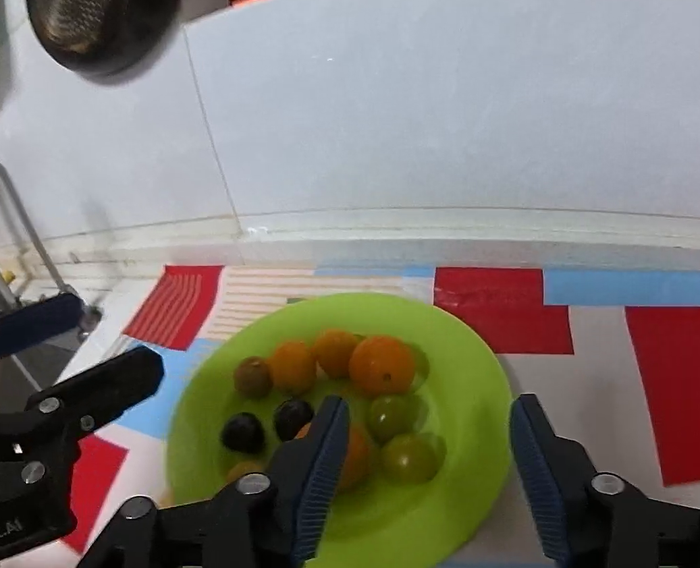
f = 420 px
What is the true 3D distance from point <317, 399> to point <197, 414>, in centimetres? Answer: roughly 8.5 cm
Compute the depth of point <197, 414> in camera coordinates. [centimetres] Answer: Close to 25.9 cm.
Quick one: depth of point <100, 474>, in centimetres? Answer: Point <100, 474> sits about 24.8 cm away.
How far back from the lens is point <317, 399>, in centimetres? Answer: 26.3 cm, roughly.
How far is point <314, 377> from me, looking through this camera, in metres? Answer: 0.265 m.
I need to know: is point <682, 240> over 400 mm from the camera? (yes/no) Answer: No.
